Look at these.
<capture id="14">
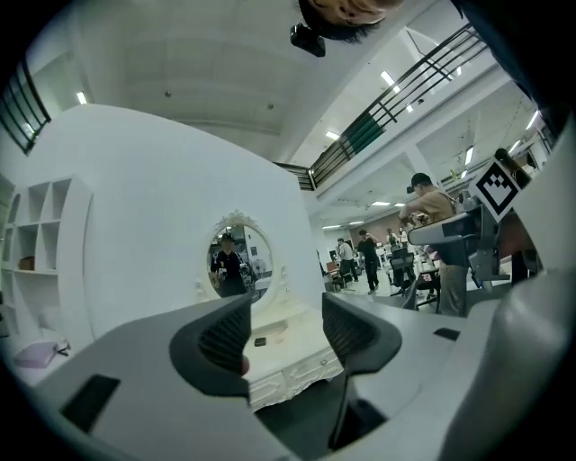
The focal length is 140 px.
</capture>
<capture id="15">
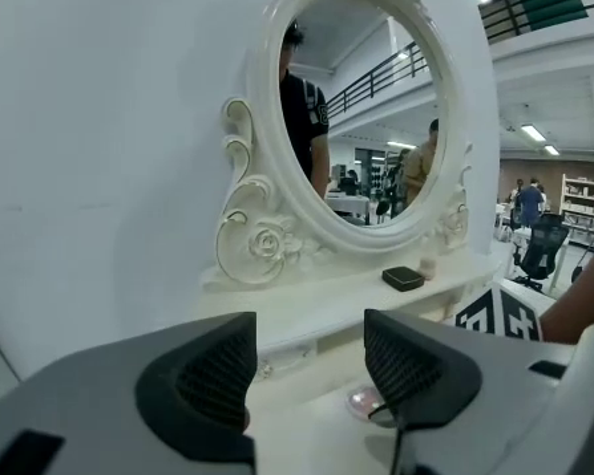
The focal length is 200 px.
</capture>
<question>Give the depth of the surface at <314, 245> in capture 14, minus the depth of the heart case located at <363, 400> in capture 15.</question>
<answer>42.5 in</answer>
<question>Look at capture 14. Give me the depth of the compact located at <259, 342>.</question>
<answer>27.5 in</answer>
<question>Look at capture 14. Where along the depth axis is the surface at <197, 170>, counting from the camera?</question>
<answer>38.5 in</answer>
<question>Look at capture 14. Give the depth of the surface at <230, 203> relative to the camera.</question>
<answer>40.9 in</answer>
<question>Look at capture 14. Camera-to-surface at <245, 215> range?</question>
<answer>41.8 in</answer>
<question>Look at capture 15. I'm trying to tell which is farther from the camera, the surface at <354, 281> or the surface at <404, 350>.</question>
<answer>The surface at <354, 281></answer>
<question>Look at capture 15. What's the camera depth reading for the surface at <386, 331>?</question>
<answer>3.0 in</answer>
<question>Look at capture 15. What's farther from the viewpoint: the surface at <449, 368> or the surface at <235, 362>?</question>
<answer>The surface at <235, 362></answer>
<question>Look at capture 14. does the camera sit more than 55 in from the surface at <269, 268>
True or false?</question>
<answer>False</answer>
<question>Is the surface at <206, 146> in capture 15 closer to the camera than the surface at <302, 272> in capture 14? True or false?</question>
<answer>True</answer>
